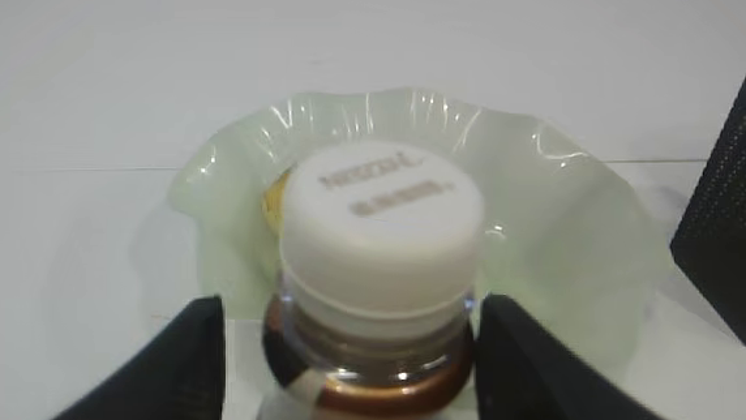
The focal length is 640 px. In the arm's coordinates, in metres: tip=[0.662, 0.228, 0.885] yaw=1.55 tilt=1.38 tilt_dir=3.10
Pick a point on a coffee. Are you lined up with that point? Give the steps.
Coffee: at (380, 234)
Spot straight below the gripper: (352, 342)
Gap right in the image ≈ -0.001 m
Gap up in the image ≈ -0.013 m (measured parallel to the ground, though from here the point appears above the landing spot)
Image right, in the arm's axes = (cos(yaw), sin(yaw)) = (cos(1.55), sin(1.55)) = (0.021, 1.000)
Image up, in the arm's axes = (-sin(yaw), cos(yaw)) = (-1.000, 0.021)
Move = gap right × image right + gap up × image up = -0.001 × (0.021, 1.000) + (-0.013) × (-1.000, 0.021) = (0.013, -0.001) m
Goal = tip + move = (0.662, 0.228) + (0.013, -0.001) = (0.675, 0.227) m
Length of the move = √(0.013² + (-0.001)²) = 0.013 m
Lined up (within 0.02 m)? 0.013 < 0.02, so yes
